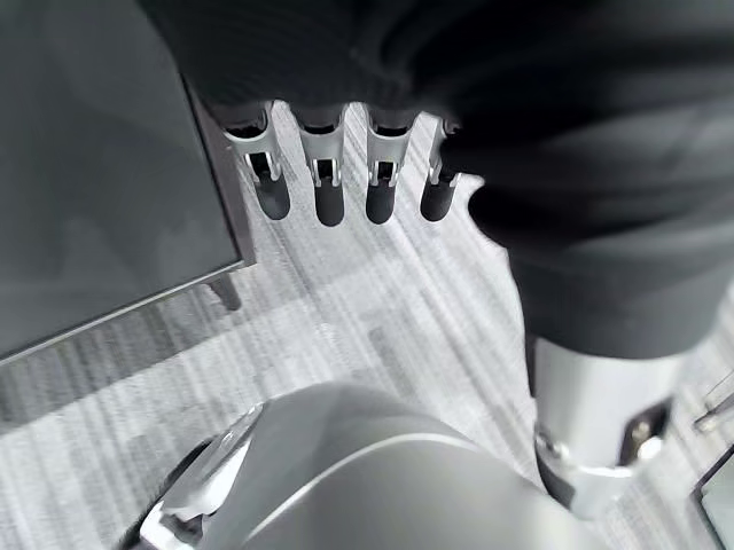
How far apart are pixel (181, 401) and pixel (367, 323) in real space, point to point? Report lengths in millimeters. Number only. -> 305
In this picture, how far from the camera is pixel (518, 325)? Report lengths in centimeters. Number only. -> 69
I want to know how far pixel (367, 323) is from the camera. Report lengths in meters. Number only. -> 0.63
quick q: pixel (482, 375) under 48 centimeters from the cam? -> no
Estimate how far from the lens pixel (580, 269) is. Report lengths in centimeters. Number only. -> 6
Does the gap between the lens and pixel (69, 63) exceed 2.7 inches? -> yes
